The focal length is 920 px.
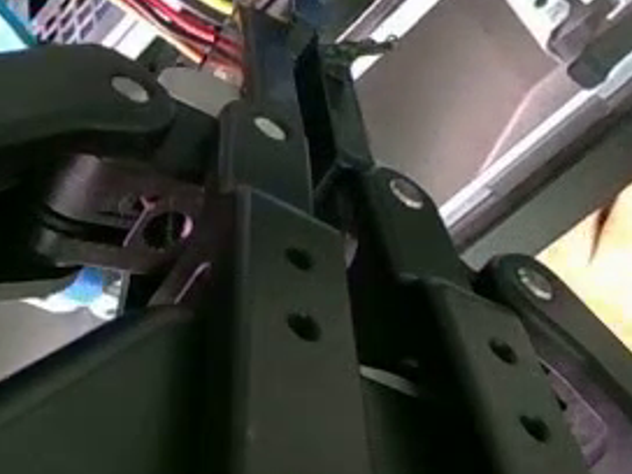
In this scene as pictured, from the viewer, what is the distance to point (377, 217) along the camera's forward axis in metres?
0.120

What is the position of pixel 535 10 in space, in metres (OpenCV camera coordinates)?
(0.045, -0.047, 0.190)

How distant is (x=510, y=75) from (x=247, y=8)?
0.325 ft

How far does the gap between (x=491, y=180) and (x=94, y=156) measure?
0.126 m

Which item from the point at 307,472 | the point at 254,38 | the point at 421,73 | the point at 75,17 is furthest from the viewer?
the point at 421,73

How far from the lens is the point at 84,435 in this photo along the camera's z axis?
7.1cm

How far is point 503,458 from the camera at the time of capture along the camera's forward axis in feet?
0.273

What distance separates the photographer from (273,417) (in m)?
0.073

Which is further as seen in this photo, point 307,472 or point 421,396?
point 421,396

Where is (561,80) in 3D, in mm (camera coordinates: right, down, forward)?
(54, -35, 209)

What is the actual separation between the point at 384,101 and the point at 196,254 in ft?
0.592

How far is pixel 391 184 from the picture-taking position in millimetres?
129

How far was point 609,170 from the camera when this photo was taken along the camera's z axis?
20.9 centimetres

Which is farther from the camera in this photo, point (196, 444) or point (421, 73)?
point (421, 73)

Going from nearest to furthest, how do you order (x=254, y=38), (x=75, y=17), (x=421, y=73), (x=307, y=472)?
(x=307, y=472) < (x=254, y=38) < (x=75, y=17) < (x=421, y=73)

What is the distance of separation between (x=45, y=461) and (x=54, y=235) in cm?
4.5

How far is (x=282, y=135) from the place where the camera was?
0.392 feet

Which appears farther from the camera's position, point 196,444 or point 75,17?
point 75,17

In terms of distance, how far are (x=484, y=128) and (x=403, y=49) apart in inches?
2.13

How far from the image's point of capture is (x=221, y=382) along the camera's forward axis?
3.04 inches

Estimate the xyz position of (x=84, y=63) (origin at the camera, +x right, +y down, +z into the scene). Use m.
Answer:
(-0.028, -0.021, 0.108)

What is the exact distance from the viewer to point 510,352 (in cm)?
10.0
